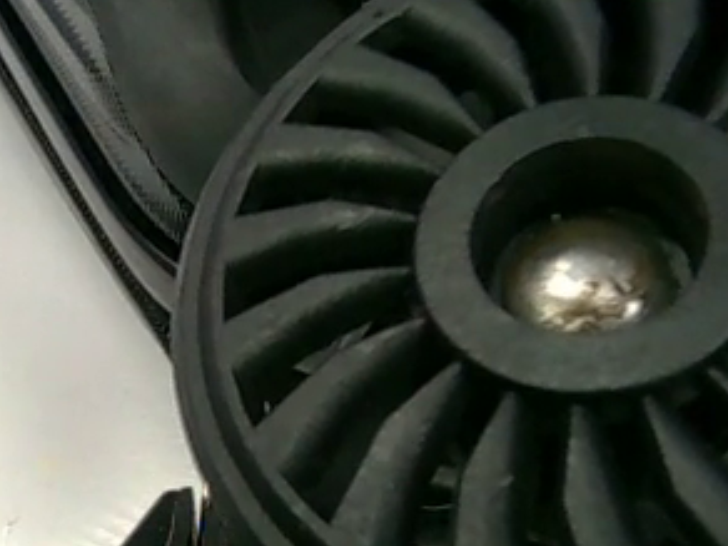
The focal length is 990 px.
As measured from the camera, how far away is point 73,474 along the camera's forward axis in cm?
28.4

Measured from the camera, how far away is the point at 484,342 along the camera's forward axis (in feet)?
0.361

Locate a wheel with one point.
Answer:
(609, 285)

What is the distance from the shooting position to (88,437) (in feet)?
0.953

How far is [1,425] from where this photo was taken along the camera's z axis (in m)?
0.295

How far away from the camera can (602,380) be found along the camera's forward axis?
0.345 ft

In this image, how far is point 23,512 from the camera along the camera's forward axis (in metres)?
0.278

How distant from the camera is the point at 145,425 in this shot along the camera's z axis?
29.1 cm

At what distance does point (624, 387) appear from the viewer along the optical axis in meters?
0.105
